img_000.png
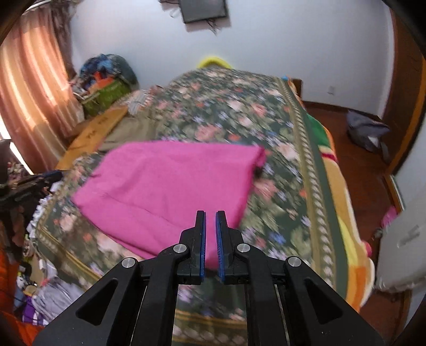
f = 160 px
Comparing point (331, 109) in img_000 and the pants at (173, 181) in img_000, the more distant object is point (331, 109) in img_000.
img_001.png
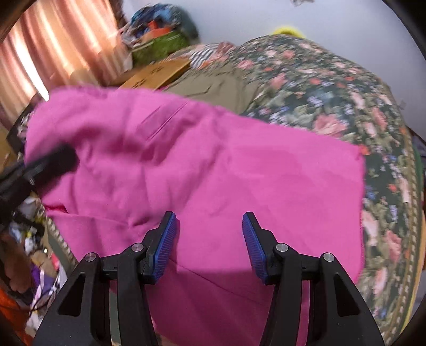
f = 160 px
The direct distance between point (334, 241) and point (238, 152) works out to 12.0cm.
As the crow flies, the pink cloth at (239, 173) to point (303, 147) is 7.5cm.
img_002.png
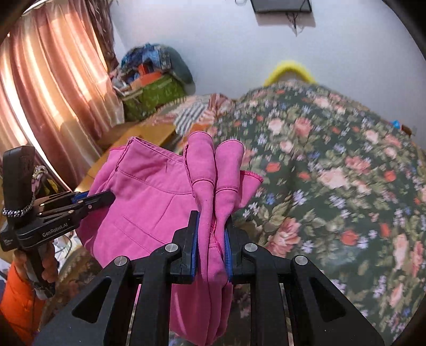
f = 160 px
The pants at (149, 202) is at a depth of 17.1cm.
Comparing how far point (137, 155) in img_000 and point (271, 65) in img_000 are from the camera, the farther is point (271, 65) in img_000.
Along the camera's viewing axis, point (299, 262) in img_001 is 6.1cm out.
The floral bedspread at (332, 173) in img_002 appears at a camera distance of 22.2cm.
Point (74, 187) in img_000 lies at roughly 36.3cm from the camera.
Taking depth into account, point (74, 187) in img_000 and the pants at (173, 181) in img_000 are 35.5cm apart.
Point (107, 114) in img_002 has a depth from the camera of 127.1cm.
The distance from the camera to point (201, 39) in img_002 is 100.7cm.
